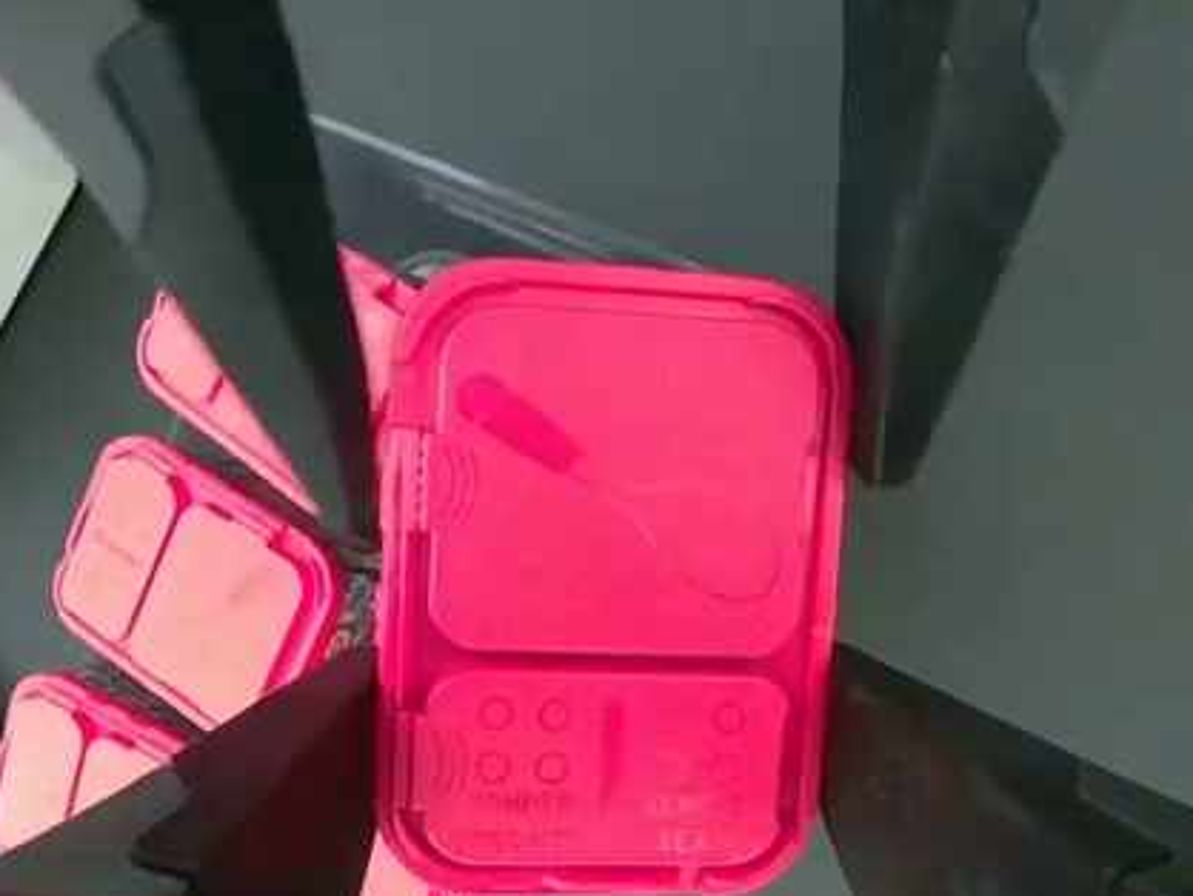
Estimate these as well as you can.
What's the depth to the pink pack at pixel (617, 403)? 91 mm
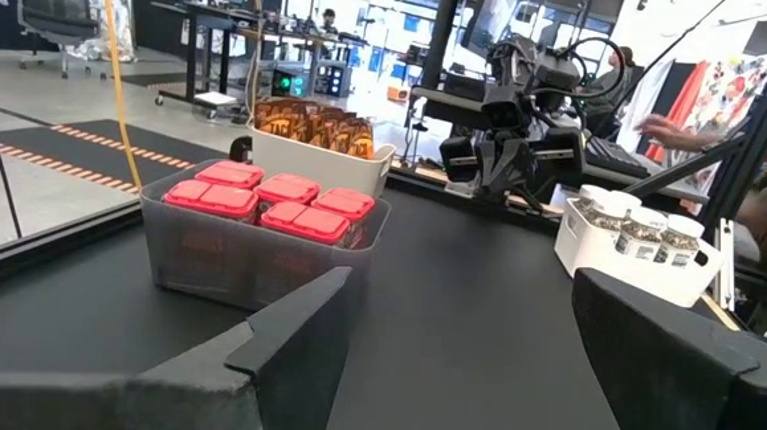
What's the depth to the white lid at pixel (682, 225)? 578 mm
